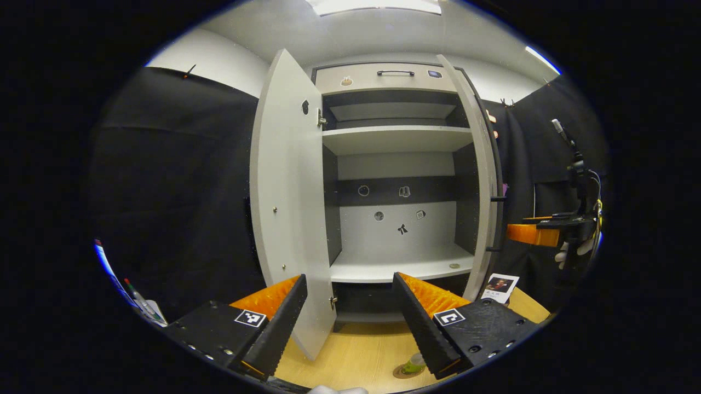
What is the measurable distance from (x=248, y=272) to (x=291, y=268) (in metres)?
0.86

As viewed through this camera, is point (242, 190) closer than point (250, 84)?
Yes

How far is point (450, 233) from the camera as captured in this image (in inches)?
25.48

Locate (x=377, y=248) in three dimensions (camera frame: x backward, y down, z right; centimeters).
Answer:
(-67.5, 21.7, 9.2)

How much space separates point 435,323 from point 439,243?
67.9 cm

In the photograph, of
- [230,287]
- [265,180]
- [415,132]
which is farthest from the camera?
[230,287]

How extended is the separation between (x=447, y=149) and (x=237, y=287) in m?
1.27

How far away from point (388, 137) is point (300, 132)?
10.11 inches

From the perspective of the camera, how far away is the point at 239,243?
797 millimetres

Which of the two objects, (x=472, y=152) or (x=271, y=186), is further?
(x=472, y=152)

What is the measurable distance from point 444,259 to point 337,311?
416 mm

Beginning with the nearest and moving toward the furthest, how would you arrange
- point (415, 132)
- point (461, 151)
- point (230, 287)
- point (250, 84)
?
point (415, 132)
point (461, 151)
point (230, 287)
point (250, 84)

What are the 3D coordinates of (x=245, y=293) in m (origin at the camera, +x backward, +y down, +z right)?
(-0.755, 0.618, -0.638)

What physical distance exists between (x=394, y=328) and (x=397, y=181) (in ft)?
2.17

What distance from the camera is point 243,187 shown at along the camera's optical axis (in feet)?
2.84

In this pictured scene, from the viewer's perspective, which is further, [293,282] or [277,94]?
[277,94]

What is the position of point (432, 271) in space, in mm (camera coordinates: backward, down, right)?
(-429, 227, 222)

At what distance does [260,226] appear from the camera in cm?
18.8

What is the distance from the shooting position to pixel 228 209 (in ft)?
2.46

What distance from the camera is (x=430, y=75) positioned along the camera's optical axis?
0.37 metres

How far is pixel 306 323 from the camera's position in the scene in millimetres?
250

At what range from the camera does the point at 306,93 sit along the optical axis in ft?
1.03

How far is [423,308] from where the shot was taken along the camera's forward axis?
83mm
